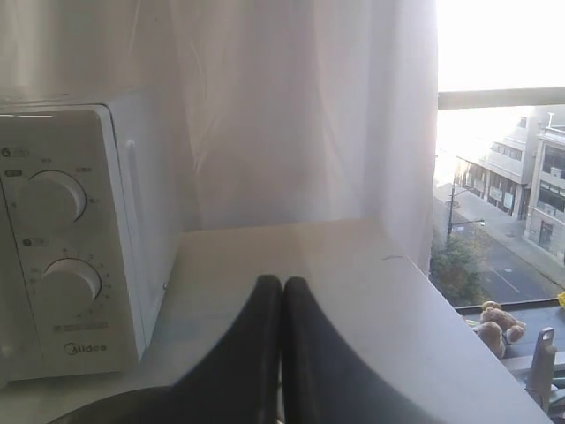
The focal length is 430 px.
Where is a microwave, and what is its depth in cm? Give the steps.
Position in the image: (91, 229)
Edge pixels: (90, 102), (90, 373)
Size in the image = 373 - 102 = 271 px
Real size ≈ 22.5 cm
Depth = focal length · real size / size in the image = 430 · 22.5 / 271 = 35.7 cm
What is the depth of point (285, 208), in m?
0.77
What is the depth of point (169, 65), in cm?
68.8
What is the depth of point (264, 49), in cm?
69.0
